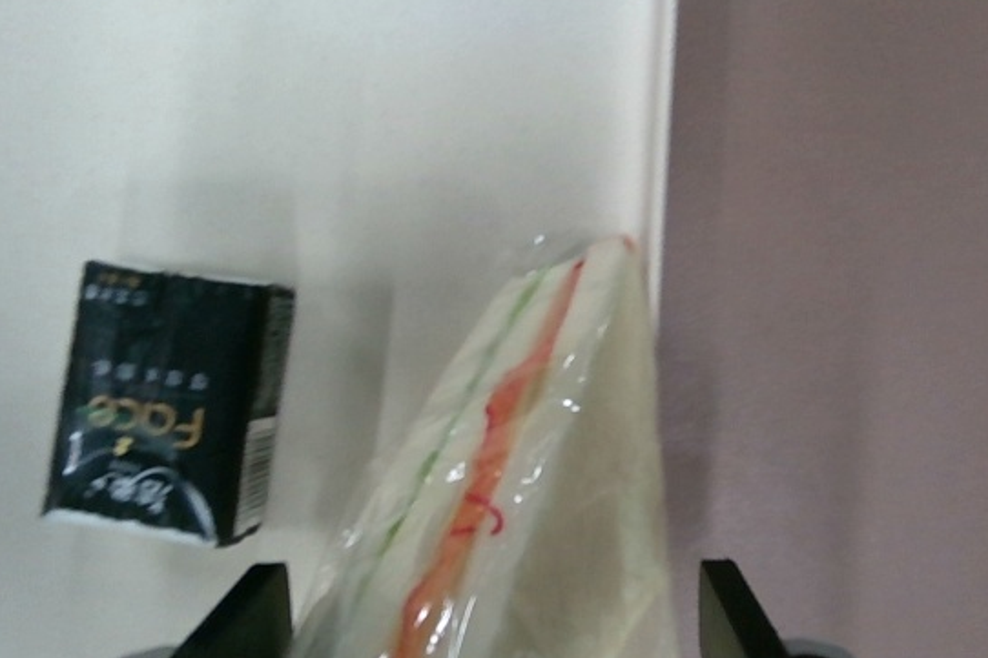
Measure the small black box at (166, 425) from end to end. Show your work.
True span ≈ 6.9 cm
Edge pixels: (150, 528), (191, 278)
Apparent span = √((191 − 150)² + (528 − 278)²) = 253 px
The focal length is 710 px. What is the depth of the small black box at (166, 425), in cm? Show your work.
Depth = focal length × true span ÷ apparent span = 710 × 6.9 ÷ 253 = 19.4 cm
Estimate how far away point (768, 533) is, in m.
0.214
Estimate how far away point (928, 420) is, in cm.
21.5
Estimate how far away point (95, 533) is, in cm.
21.6
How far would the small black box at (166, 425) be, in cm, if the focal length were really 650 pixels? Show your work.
Depth = focal length × true span ÷ apparent span = 650 × 6.9 ÷ 253 = 17.7 cm
